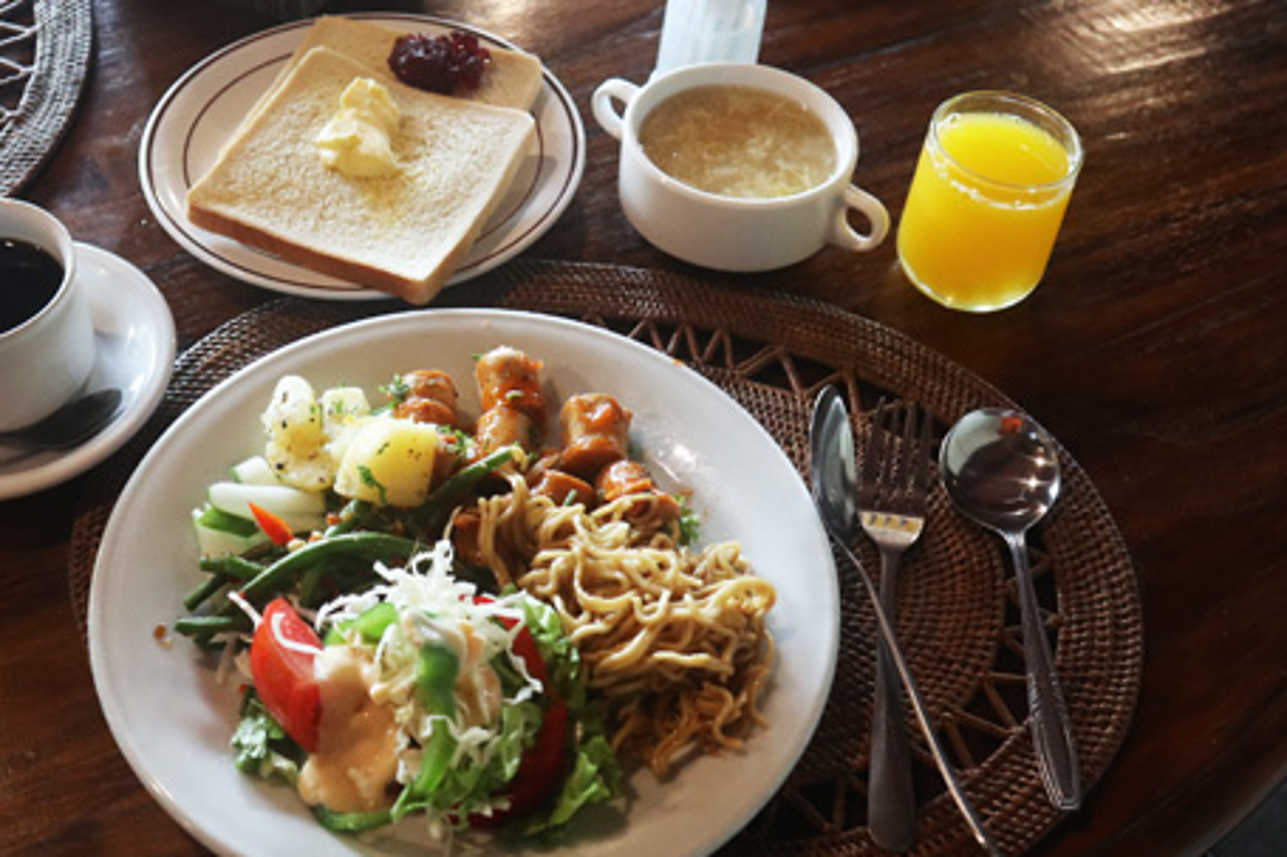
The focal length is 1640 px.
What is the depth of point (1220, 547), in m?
0.59
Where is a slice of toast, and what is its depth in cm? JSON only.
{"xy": [363, 210], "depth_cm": 70.1}
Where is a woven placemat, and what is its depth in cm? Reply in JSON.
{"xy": [937, 592], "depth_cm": 57.5}
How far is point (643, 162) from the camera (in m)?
0.67
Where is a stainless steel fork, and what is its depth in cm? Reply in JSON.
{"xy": [892, 538], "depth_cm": 58.2}
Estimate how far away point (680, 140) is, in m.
0.69
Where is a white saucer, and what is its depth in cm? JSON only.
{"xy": [250, 80], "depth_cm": 76.8}
